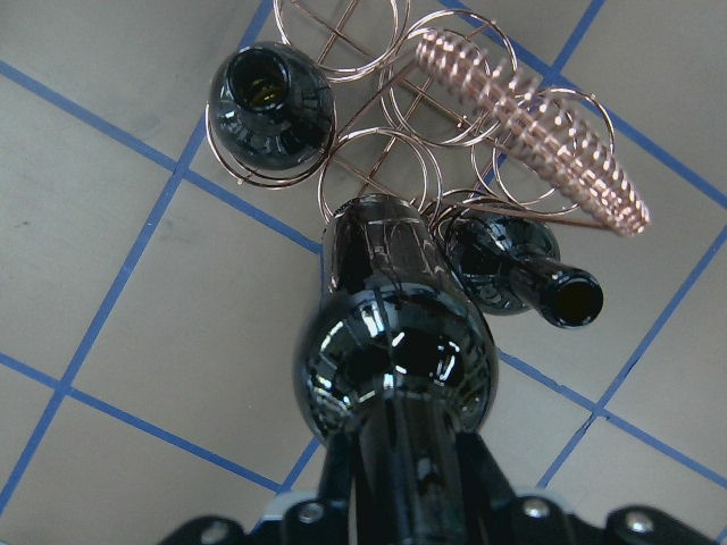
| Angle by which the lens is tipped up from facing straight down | 15° |
